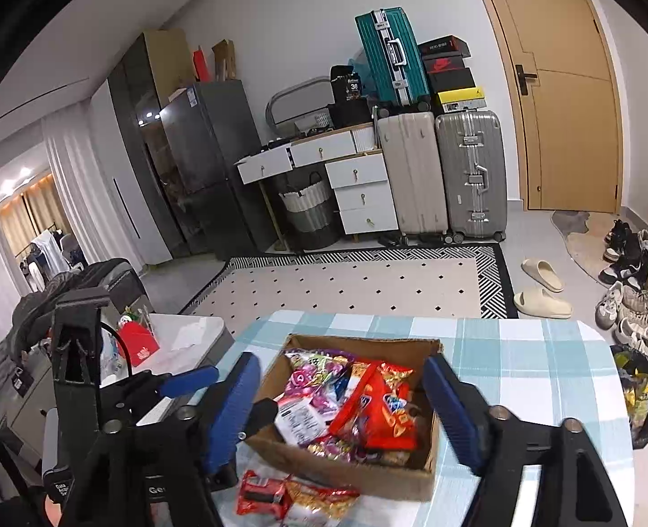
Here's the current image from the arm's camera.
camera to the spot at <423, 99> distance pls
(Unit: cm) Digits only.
142.0

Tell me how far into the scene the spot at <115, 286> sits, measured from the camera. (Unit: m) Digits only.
1.545

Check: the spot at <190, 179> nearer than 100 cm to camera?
no

